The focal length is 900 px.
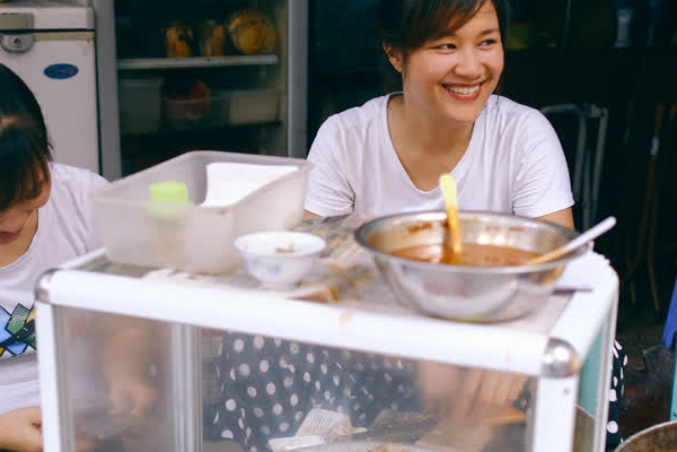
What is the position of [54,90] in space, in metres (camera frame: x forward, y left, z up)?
(3.15, 0.95, 0.45)

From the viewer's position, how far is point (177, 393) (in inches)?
52.2

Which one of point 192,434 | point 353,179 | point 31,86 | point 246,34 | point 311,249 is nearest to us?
point 311,249

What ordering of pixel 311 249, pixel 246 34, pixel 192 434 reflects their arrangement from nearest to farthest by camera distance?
1. pixel 311 249
2. pixel 192 434
3. pixel 246 34

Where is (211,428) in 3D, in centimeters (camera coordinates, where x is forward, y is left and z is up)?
(136, 19, -30)

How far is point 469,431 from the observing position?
1159 mm

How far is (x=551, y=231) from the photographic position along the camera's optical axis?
1.02m

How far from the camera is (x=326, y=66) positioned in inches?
163

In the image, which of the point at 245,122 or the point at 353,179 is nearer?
the point at 353,179

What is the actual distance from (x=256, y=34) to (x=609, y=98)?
1.66 meters

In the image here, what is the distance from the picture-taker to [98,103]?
11.3ft

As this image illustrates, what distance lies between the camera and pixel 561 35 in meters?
4.21

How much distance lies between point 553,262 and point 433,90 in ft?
3.68

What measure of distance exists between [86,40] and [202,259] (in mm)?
2391

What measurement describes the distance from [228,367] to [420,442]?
36 centimetres

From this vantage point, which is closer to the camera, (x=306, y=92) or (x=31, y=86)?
(x=31, y=86)

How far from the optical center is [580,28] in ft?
13.8

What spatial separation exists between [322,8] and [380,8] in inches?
82.7

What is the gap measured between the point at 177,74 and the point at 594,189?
1.88m

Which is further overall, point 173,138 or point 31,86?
point 173,138

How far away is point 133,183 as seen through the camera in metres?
1.10

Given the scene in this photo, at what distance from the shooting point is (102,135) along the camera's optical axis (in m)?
3.49

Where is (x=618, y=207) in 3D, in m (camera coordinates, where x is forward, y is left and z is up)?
(4.30, -1.36, 0.09)
